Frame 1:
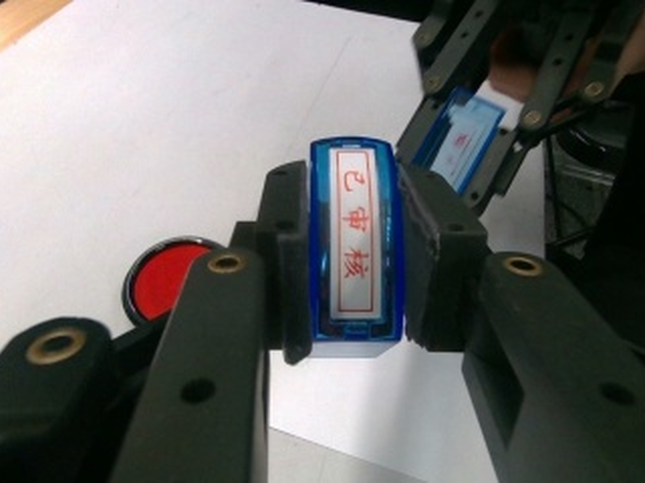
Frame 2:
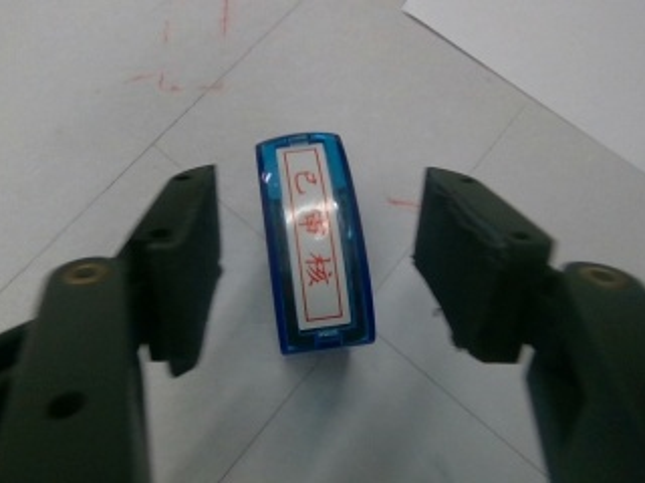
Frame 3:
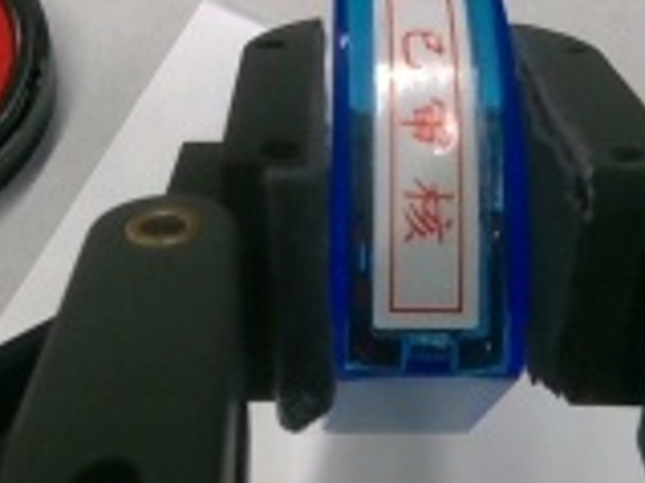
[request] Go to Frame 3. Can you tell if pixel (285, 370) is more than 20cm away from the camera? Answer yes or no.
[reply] no
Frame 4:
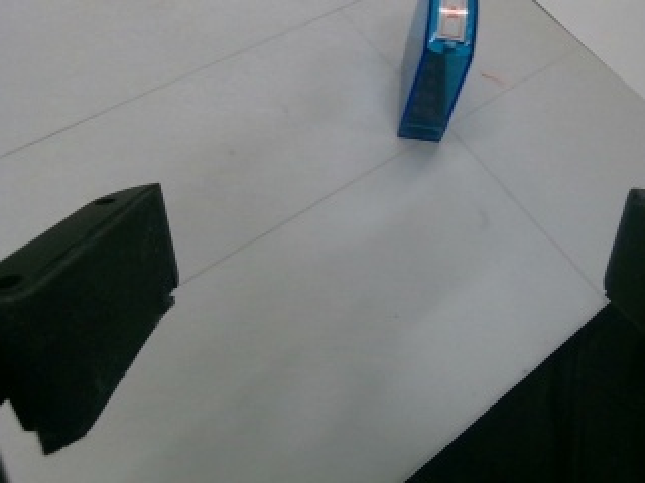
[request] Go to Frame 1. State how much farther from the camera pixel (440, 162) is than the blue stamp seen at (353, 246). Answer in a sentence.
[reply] Behind the blue stamp seen at (353, 246), at a greater camera distance, sits pixel (440, 162), by 7.3cm.
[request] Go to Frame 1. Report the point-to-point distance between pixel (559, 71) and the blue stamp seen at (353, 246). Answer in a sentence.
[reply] The segment joining pixel (559, 71) and the blue stamp seen at (353, 246) has a length of 12.5cm.
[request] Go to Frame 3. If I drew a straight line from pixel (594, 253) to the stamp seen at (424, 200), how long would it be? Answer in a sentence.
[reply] The Euclidean distance from pixel (594, 253) to the stamp seen at (424, 200) measures 2.0cm.
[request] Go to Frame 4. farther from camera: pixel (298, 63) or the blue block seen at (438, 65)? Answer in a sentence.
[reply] Checking pixel (298, 63) against the blue block seen at (438, 65), the farther from the camera turns out to be pixel (298, 63).
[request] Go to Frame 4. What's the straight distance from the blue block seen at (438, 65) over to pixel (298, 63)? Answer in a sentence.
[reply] The straight-line distance between the blue block seen at (438, 65) and pixel (298, 63) is 8.3cm.
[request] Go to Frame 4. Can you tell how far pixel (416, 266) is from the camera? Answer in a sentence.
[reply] From where the picture was taken, pixel (416, 266) is about 17.8cm away.
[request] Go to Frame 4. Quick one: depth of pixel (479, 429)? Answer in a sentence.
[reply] The depth of pixel (479, 429) is 15.5cm.
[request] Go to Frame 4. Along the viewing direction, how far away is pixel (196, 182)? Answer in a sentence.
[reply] The estimated depth of pixel (196, 182) from the camera is 19.2cm.
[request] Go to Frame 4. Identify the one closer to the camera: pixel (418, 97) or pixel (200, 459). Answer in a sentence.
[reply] Looking at pixel (418, 97) and pixel (200, 459), what sits nearer the lens is pixel (200, 459).
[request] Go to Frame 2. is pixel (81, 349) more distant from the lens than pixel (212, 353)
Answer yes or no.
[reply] no
